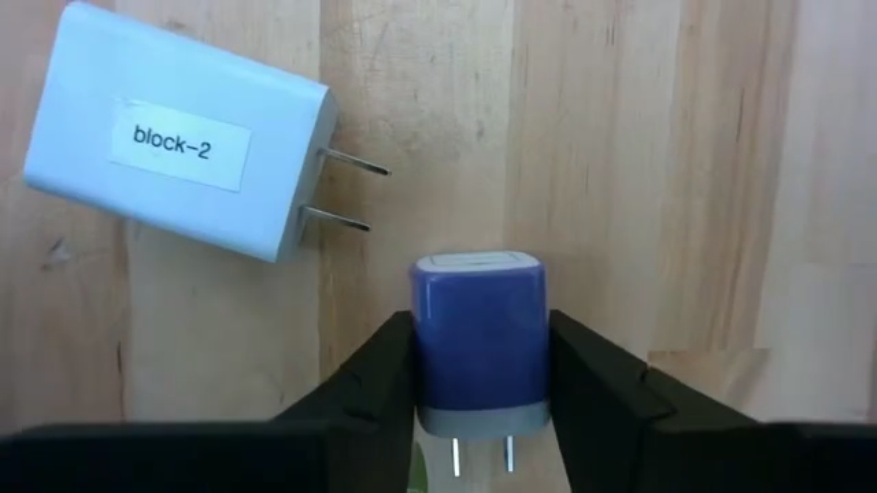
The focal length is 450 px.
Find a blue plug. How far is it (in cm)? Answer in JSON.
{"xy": [480, 289], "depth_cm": 8.4}
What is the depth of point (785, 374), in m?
0.126
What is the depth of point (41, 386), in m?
0.100
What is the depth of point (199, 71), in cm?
7.6
